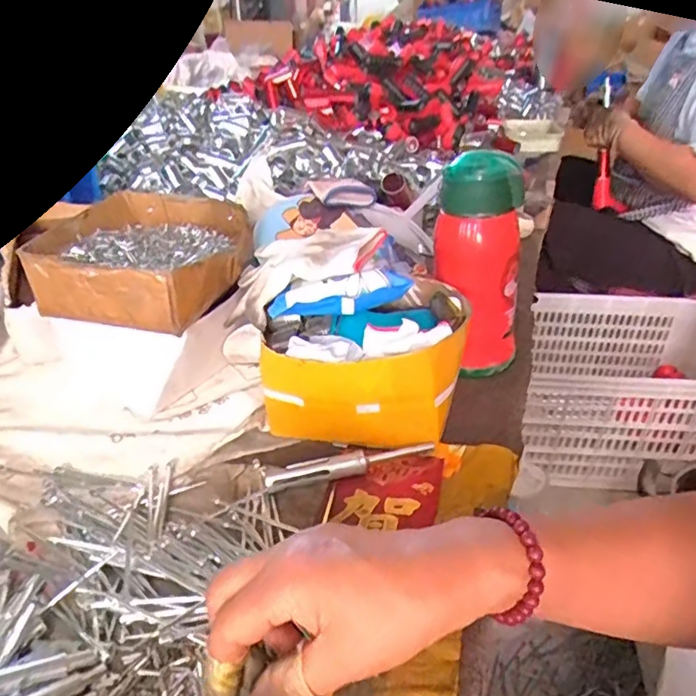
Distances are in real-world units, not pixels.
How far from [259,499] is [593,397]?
0.840 metres

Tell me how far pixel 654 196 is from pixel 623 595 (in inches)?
45.44

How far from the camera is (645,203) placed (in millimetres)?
1259

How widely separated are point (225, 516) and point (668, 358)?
1365mm

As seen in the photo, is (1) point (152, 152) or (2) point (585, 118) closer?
(1) point (152, 152)

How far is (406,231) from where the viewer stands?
679mm

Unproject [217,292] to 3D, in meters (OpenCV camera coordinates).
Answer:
(-0.121, -0.051, 0.516)

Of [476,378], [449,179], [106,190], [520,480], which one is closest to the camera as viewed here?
[449,179]

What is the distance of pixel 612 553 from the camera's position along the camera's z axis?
314 millimetres

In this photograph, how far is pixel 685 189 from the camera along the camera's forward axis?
115.7 centimetres

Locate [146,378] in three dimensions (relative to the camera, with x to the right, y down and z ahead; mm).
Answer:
(-206, 31, 571)

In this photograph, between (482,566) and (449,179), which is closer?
(482,566)

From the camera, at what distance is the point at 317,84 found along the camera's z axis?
49.19 inches

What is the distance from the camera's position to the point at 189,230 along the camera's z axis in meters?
0.586

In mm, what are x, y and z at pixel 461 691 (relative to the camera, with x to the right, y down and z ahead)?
(62, 190, 306)

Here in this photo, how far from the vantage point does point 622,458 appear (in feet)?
3.885

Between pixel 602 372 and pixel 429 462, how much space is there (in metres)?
1.144

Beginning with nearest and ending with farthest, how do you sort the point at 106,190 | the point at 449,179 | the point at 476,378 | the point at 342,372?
the point at 342,372 → the point at 449,179 → the point at 476,378 → the point at 106,190

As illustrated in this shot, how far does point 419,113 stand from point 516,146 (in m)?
0.236

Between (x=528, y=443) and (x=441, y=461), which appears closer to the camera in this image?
(x=441, y=461)

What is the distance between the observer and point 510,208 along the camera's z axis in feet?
1.607

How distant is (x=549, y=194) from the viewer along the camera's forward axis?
1.027 m

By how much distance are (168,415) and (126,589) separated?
195 mm
